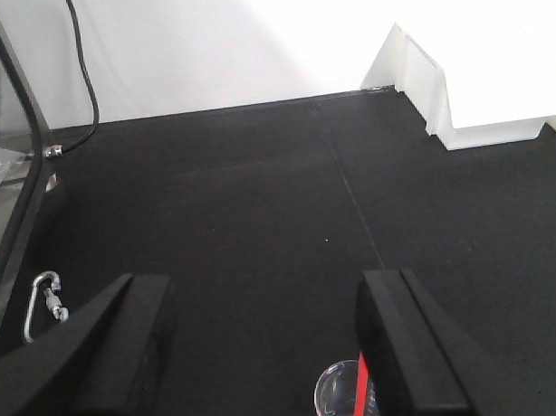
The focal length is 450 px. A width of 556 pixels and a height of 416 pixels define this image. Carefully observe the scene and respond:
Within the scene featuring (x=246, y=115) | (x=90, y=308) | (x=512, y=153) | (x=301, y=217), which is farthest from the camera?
(x=246, y=115)

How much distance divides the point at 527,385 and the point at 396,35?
537 millimetres

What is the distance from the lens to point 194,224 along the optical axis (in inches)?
21.58

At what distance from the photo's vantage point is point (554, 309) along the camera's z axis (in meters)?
0.434

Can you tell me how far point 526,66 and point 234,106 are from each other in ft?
1.441

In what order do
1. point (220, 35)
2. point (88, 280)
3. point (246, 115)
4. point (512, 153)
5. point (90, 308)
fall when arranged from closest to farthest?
point (90, 308)
point (88, 280)
point (512, 153)
point (220, 35)
point (246, 115)

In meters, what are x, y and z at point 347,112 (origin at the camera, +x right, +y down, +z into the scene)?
(0.112, -0.155, 0.718)

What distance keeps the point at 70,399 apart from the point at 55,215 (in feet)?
1.848

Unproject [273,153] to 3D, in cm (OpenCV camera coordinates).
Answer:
(-0.7, -8.0, 65.0)

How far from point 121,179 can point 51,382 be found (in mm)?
590

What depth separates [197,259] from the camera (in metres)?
0.507

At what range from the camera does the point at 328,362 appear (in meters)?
0.408

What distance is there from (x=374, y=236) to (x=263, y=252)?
0.423 ft

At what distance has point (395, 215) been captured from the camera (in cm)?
54.0

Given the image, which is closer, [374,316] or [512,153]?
[374,316]

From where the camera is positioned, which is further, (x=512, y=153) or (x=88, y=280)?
(x=512, y=153)

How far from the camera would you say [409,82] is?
2.326 ft

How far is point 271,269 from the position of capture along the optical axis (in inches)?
19.23

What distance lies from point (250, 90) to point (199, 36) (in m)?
0.122

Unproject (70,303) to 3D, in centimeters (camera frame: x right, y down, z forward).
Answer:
(-21.6, 9.9, 47.0)

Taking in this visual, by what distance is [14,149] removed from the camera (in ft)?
1.782

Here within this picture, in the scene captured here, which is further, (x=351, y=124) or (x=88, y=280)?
(x=351, y=124)

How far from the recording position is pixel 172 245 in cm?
52.5
